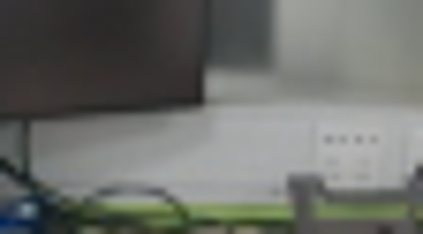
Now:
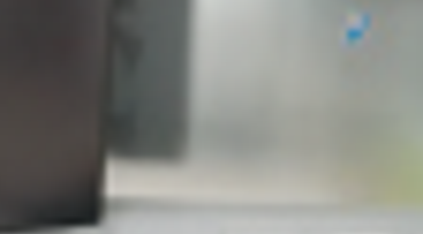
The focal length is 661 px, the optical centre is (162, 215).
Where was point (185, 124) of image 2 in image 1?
[273, 31]
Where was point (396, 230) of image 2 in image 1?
out of view
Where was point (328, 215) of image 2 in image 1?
[410, 109]
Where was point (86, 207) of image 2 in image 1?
[193, 87]
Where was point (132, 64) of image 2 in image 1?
out of view
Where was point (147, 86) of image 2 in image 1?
out of view
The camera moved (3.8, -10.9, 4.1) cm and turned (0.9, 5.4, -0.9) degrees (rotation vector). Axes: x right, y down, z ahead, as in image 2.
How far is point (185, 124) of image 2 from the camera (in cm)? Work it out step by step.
Match in image 1: (273, 31)
Lens distortion: too large to triangulate
Depth ≈ 67.5 cm
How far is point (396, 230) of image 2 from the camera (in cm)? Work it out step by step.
Match in image 1: out of view, so can't triangulate
Depth ≈ 71.8 cm
